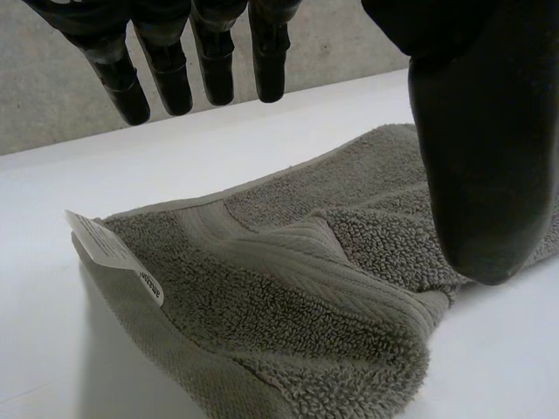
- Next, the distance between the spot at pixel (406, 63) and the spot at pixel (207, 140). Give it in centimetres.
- approximately 58 cm
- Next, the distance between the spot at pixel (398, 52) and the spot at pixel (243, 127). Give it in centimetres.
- approximately 49 cm
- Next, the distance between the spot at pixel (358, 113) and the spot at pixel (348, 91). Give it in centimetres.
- approximately 13 cm
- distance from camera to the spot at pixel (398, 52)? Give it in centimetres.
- approximately 82 cm
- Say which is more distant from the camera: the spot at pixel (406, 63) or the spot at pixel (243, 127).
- the spot at pixel (406, 63)
